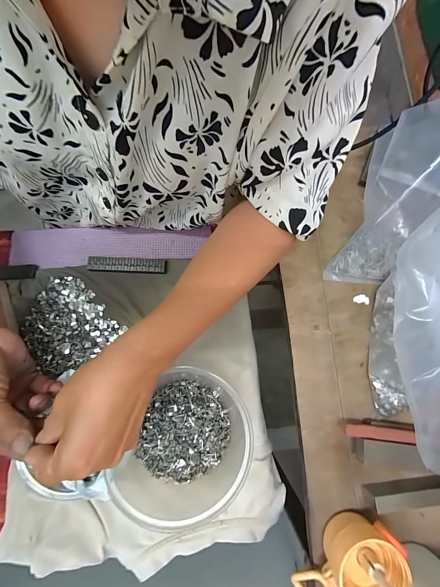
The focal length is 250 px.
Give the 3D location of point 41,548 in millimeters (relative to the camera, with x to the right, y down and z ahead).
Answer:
(-183, 264, 245)

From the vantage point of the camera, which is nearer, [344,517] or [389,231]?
[344,517]

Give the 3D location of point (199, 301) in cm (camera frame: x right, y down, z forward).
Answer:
(-1.6, 0.8, 20.1)

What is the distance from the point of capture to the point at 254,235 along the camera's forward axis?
221mm

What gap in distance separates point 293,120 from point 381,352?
0.27m

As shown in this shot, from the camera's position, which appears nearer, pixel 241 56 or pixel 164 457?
pixel 241 56

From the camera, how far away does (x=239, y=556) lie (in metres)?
0.43

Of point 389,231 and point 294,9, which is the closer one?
point 294,9

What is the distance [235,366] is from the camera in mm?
315

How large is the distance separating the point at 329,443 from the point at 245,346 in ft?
0.48

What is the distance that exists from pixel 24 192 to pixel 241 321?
298 mm

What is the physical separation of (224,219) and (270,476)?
0.31 metres

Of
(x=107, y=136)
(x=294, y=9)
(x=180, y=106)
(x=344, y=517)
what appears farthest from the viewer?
(x=344, y=517)

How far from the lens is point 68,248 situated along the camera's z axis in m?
0.35

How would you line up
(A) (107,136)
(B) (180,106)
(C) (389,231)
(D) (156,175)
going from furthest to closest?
(C) (389,231)
(D) (156,175)
(A) (107,136)
(B) (180,106)

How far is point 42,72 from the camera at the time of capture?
179 millimetres

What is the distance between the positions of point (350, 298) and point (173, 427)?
265mm

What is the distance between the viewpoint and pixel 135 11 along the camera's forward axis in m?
0.13

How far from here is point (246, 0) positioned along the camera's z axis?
11.9cm

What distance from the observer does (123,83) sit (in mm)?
176

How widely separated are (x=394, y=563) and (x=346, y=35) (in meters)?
0.41

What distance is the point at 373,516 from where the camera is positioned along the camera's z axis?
24.6cm

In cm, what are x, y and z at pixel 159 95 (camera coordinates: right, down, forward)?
(-3.9, -12.9, 17.2)
